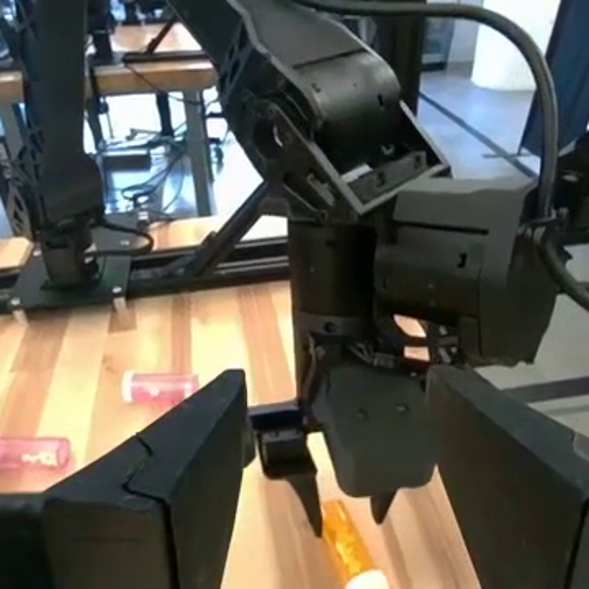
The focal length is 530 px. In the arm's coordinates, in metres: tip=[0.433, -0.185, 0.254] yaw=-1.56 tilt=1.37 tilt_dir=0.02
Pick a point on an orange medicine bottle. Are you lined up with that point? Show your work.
Orange medicine bottle: pixel (349, 553)
Going straight down, the gripper lands: below the picture
Offset right in the picture ≈ 0.025 m
Offset up in the picture ≈ 0.124 m
Picture right, in the arm's axes = (cos(yaw), sin(yaw)) = (cos(-1.56), sin(-1.56)) = (0.011, -1.000)
Picture up, in the arm's axes = (-sin(yaw), cos(yaw)) = (1.000, 0.011)
Move = offset right × picture right + offset up × picture up = 0.025 × (0.011, -1.000) + 0.124 × (1.000, 0.011) = (0.124, -0.024) m
Target = tip + move = (0.433, -0.185) + (0.124, -0.024) = (0.557, -0.209) m
Length of the move = √(0.124² + (-0.024)²) = 0.126 m
Lined up (within 0.02 m)? 0.126 ≥ 0.02, so no
